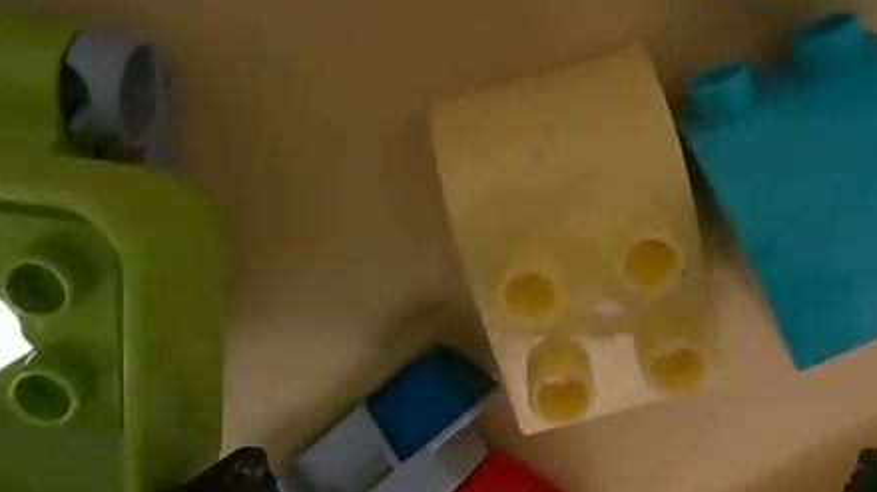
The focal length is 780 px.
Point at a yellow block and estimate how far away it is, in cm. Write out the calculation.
Pixel: (577, 216)
Endpoints: (534, 79), (630, 407)
Apparent size = sqrt((630 - 534)^2 + (407 - 79)^2) = 342 px
Actual size ≈ 4.9 cm
Depth = focal length * actual size / apparent size = 780 * 4.9 / 342 = 11.2 cm
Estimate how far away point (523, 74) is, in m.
0.12
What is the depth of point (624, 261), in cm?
10.5
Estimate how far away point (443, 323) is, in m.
0.13
